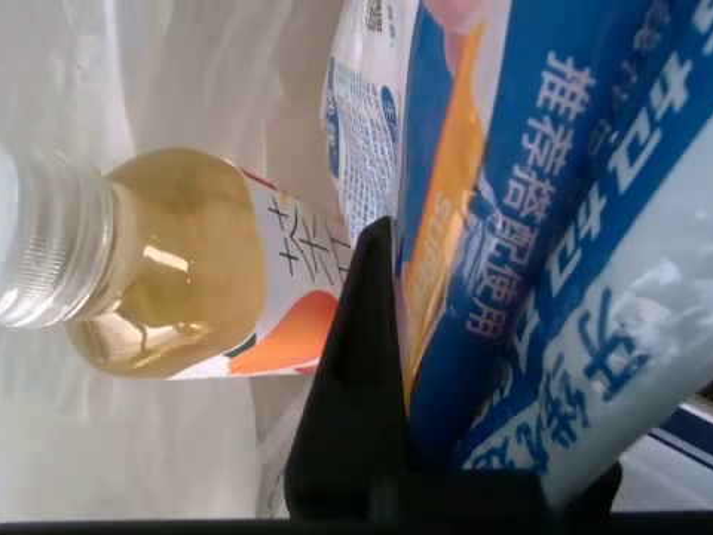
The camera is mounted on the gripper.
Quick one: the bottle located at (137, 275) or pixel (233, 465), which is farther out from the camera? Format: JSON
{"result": "pixel (233, 465)"}
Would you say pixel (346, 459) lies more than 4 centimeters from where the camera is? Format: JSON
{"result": true}
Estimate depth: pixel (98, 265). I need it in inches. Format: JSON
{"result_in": 4.3}
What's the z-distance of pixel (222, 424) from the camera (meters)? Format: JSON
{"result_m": 0.228}
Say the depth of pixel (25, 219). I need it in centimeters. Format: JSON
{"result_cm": 9.8}
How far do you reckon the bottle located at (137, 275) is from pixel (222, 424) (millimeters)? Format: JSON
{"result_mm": 130}
